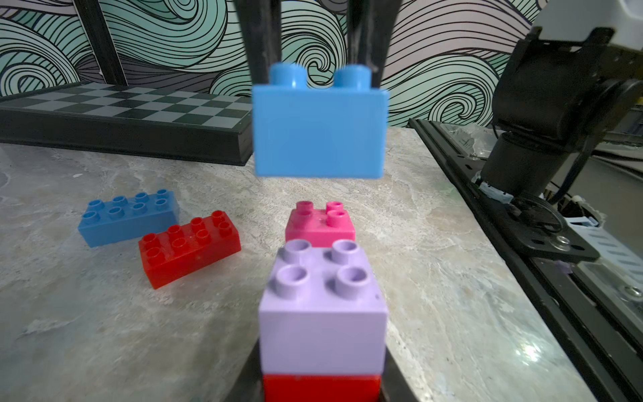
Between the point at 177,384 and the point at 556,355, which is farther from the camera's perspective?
the point at 556,355

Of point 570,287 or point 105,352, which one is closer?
point 105,352

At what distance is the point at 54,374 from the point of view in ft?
0.377

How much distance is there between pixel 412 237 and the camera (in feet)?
0.709

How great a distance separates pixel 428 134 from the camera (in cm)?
45.8

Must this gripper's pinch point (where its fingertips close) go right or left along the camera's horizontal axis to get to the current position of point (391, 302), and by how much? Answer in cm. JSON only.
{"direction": "right", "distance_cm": 5.3}

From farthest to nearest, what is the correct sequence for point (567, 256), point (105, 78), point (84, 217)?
1. point (105, 78)
2. point (567, 256)
3. point (84, 217)

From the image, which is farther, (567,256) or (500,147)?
(500,147)

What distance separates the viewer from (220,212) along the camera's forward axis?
0.187 meters

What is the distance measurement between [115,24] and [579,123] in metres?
0.813

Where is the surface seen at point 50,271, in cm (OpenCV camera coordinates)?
(-19.0, 4.4, 16.0)

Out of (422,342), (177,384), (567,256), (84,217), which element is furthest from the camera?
(567,256)

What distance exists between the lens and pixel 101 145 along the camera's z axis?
29.8cm

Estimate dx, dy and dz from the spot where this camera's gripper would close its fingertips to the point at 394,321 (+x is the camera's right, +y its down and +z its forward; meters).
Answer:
(0.051, 0.023, 0.055)

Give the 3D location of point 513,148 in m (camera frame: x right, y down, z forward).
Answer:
(0.207, -0.055, 0.237)

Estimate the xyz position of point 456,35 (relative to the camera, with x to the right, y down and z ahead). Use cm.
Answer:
(27.8, -31.5, 44.8)

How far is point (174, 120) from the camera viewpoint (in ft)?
0.978

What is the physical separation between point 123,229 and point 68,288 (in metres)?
0.048

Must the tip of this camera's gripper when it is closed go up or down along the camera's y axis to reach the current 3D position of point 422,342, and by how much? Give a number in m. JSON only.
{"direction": "down", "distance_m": 0.031}

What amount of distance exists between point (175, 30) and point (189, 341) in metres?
0.623

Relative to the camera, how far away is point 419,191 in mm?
285

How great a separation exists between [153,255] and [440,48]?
58.2 cm

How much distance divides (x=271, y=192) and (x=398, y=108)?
412 mm

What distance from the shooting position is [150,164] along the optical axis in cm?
28.6

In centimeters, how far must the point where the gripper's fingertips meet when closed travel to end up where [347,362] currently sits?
4.3

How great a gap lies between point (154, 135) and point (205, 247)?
20.9 cm

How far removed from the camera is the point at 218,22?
48.8cm
